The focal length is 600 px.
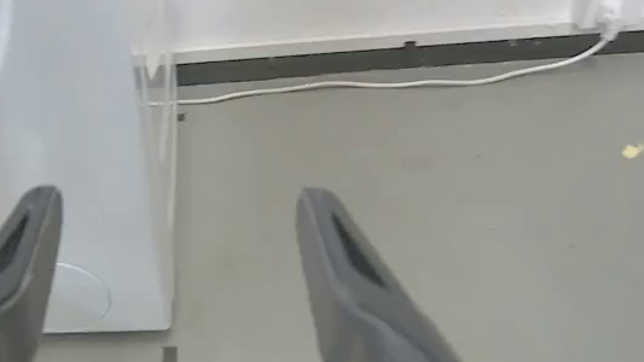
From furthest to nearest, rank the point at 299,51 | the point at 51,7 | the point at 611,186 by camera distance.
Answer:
the point at 299,51 → the point at 611,186 → the point at 51,7

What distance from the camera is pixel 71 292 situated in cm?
54.7

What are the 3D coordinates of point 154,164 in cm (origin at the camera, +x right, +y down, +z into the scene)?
(-14.8, -1.4, 51.2)

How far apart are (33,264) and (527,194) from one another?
0.84 m

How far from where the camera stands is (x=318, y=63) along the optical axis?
3.438 ft

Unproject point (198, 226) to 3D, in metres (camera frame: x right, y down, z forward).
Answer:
(-0.162, 0.061, 0.778)

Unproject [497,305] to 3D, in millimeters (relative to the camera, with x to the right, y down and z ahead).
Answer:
(185, 137, 720)

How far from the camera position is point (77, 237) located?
1.646 feet

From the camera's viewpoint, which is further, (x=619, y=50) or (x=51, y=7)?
(x=619, y=50)

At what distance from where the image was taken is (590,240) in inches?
31.78

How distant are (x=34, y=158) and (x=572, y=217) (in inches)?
26.11

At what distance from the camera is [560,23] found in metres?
1.10

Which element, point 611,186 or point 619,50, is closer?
point 611,186

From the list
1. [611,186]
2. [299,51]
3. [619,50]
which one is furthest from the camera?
[619,50]

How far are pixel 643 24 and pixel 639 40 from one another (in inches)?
1.47

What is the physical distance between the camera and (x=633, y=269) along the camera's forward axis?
0.78 m

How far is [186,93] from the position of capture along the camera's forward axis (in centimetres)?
101.4

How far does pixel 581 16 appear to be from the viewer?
1079mm

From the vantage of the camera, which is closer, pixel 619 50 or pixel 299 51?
pixel 299 51

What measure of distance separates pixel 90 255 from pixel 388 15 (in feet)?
2.24

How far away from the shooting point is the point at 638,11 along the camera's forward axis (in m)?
1.09

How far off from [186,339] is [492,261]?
372 mm

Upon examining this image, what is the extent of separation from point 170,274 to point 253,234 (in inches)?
6.75
